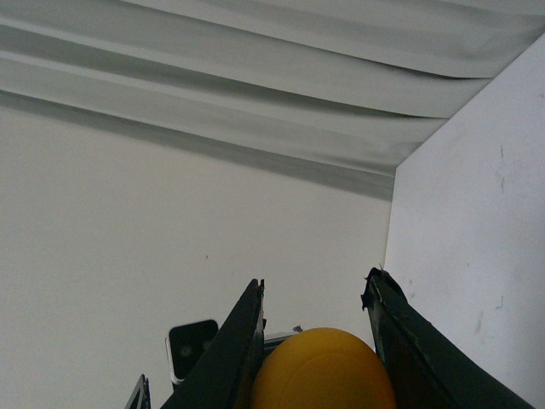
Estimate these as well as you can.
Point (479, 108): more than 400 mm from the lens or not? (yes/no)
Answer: Yes.
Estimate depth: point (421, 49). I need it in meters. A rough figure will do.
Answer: 0.48 m.
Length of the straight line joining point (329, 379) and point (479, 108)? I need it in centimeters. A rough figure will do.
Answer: 61 cm.
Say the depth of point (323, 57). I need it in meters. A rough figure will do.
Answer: 0.51 m.
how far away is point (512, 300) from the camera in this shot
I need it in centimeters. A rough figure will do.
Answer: 41 cm.
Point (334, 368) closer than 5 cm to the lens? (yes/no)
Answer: No.
